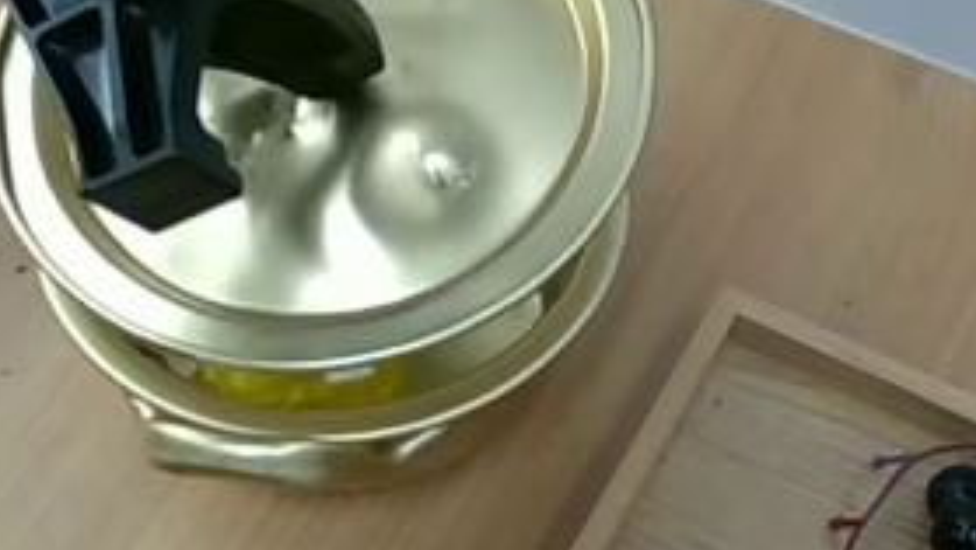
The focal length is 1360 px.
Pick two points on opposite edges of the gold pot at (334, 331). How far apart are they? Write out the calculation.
Real size ≈ 17.1 cm
Opposite edges: (71, 331), (644, 2)
Size in pixels = √((644 − 71)² + (331 − 2)²) = 661 px
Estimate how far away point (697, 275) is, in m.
0.455
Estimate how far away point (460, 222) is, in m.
0.331
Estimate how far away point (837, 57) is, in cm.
51.0
